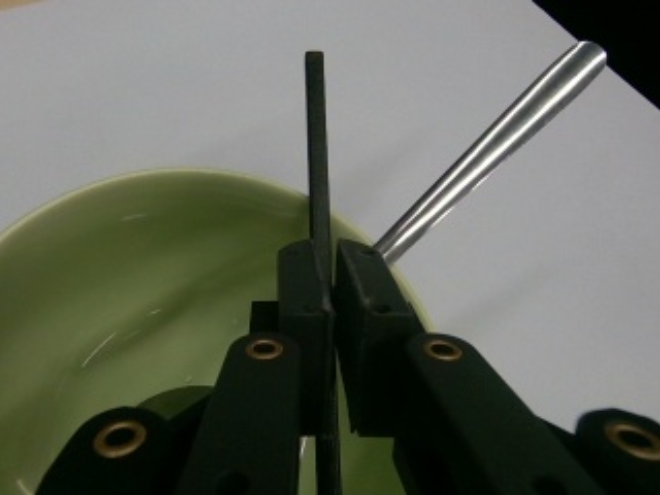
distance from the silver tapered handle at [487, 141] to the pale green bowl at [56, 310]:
12.6 cm
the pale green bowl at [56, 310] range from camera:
11.6 cm
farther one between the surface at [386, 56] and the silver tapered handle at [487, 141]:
The surface at [386, 56]
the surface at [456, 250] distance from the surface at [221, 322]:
13.1 cm
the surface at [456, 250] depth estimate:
23.4 cm
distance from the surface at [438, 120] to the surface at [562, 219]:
9.2 cm
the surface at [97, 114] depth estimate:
19.4 cm
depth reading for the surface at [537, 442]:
5.6 cm
